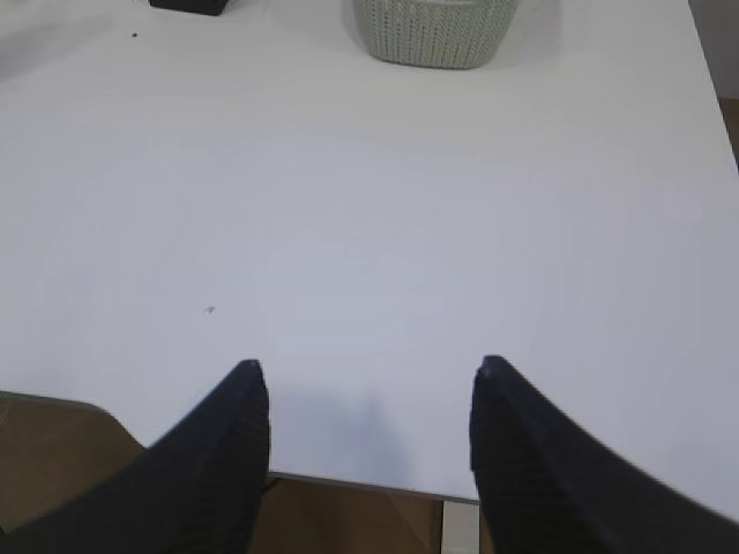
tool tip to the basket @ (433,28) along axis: 40.8 cm
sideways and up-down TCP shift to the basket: 6.4 cm to the right, 4.9 cm up
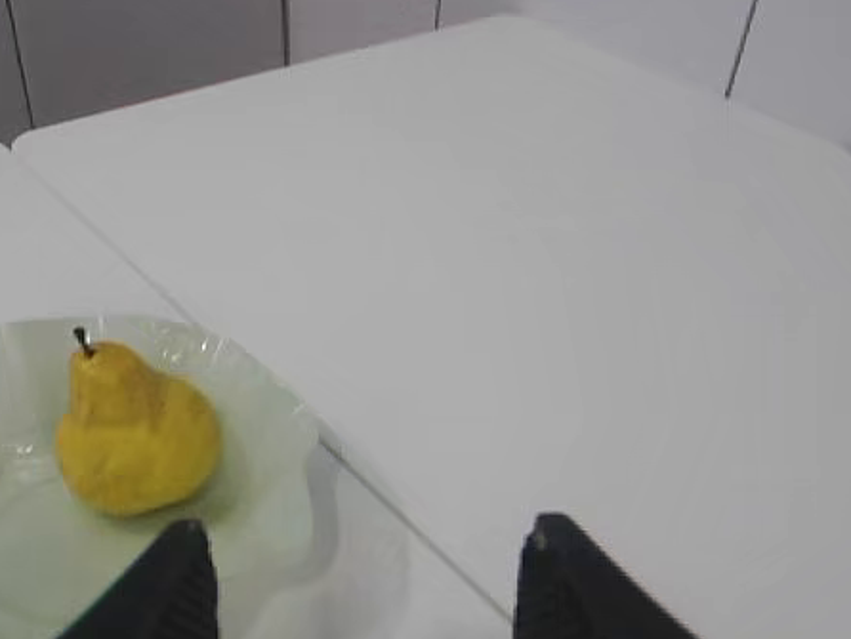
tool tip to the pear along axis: 26.9 cm
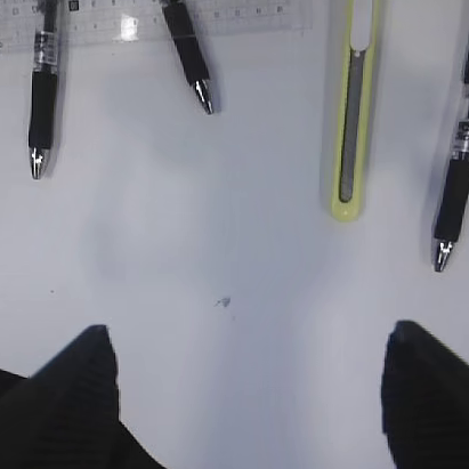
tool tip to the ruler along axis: 19.3 cm
